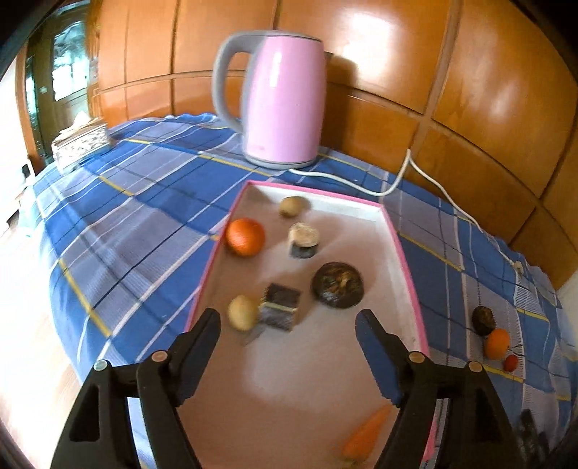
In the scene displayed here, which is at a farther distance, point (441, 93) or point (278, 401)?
point (441, 93)

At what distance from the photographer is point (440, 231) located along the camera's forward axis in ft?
1.08

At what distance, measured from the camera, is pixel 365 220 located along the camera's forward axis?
0.957ft

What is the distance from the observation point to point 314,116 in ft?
1.04

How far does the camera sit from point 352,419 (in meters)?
0.13

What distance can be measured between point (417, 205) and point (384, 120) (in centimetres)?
20.0

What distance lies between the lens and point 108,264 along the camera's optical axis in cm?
18.8

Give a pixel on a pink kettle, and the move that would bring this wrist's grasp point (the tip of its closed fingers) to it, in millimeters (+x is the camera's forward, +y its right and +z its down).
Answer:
(285, 97), offset (147, -3, -266)

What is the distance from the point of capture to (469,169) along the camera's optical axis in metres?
0.35

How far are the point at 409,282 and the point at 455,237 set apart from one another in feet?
0.80

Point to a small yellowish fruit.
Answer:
(293,206)

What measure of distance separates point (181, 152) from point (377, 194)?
0.39 meters

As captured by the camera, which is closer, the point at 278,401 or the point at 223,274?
the point at 278,401

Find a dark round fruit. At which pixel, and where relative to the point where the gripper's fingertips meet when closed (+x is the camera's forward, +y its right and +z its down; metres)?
[337,285], offset (0.056, 0.044, -0.005)

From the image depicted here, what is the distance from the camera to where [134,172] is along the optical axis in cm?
33.1

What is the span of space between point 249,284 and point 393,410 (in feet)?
0.57

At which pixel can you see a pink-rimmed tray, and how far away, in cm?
(401, 261), 21.7 cm

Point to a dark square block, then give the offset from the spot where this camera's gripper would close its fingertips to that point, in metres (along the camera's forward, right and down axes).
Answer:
[280,306], offset (0.025, -0.004, 0.005)

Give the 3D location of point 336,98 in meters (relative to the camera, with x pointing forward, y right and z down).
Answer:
(0.403, 0.110, -0.342)

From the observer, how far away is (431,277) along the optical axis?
0.830 feet

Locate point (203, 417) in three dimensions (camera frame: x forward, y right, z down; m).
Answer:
(0.118, -0.060, 0.120)

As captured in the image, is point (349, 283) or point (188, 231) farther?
point (188, 231)

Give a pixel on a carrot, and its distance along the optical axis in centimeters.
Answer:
[366,431], 11.2 centimeters
